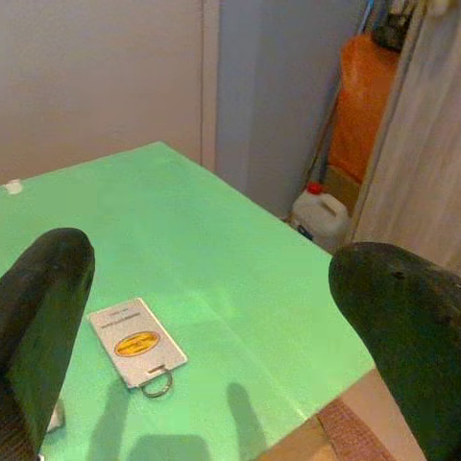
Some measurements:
The real width of the white tag is roughly 46 millimeters.
The white tag sits 296 millimeters from the camera.
